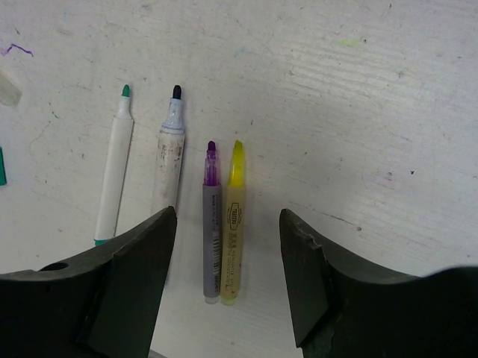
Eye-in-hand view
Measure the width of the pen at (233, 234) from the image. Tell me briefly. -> It measures about 1.1 cm.
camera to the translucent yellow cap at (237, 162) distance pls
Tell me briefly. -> It's 16.8 cm away.
